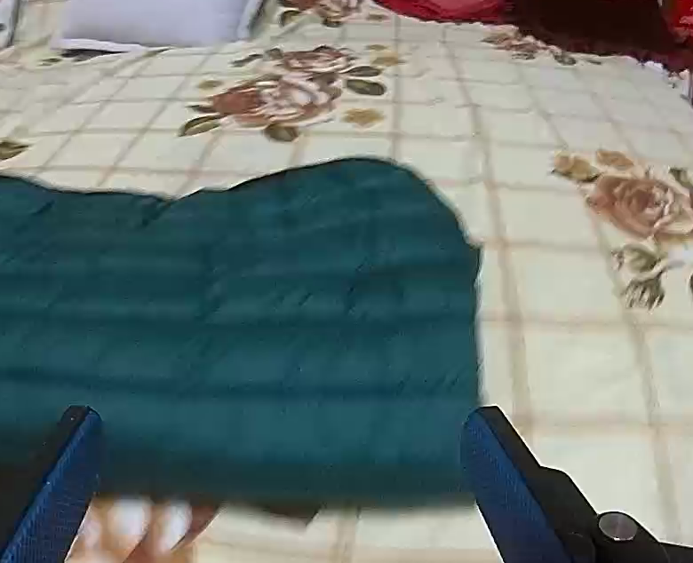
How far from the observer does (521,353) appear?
39.1cm

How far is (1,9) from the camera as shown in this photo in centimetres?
94.0

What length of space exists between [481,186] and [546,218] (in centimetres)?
7.8

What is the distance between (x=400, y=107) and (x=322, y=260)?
413 mm

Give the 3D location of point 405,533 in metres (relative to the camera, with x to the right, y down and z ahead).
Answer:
(0.038, 0.146, 0.295)

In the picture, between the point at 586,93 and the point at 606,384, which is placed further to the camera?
the point at 586,93

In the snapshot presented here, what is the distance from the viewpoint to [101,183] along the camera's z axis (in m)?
0.565

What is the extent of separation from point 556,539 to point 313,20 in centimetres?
116.3

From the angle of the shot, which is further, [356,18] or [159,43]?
[356,18]

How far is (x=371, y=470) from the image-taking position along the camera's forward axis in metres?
0.268

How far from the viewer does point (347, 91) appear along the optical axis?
2.376 ft

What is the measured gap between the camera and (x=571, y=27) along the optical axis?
1033mm

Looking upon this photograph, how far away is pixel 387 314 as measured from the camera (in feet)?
1.018

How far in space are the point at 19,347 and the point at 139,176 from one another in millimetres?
339

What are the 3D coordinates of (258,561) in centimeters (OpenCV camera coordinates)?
(-4.6, 16.1, 28.2)

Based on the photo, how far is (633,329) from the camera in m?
0.406

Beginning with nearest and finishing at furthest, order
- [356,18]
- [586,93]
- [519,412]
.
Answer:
1. [519,412]
2. [586,93]
3. [356,18]

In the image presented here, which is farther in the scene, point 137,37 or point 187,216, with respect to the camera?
point 137,37

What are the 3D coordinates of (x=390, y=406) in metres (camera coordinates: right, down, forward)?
(0.024, 0.064, 0.279)

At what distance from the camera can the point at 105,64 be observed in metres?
0.849

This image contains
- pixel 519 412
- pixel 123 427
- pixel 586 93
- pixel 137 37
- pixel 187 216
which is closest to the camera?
pixel 123 427

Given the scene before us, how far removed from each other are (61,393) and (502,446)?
248 millimetres

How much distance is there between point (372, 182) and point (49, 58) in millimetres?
876
